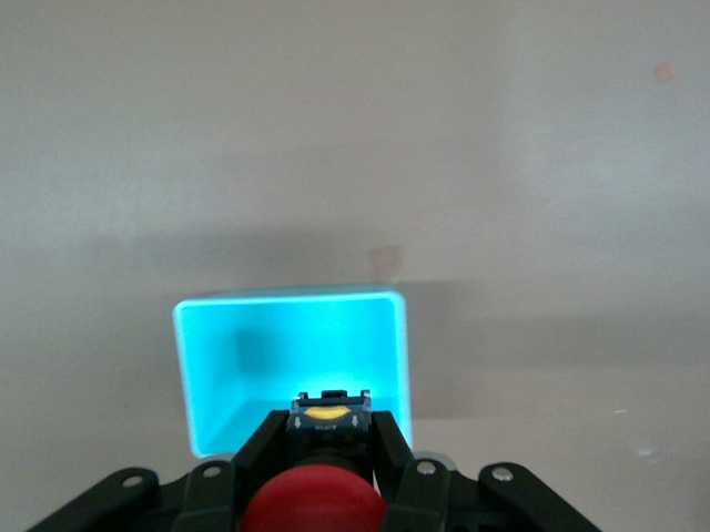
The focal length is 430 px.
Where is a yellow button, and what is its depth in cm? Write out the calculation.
Pixel: (316, 412)
Edges: (306, 414), (348, 412)
Size in pixels = √((348 − 306)² + (414 − 412)²) = 42 px
Actual size ≈ 1.4 cm
Depth = focal length × actual size ÷ size in pixels = 430 × 1.4 ÷ 42 = 14.3 cm
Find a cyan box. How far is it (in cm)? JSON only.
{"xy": [255, 348], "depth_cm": 35.1}
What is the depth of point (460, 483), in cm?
11.3
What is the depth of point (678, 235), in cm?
30.5
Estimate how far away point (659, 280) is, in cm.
31.1
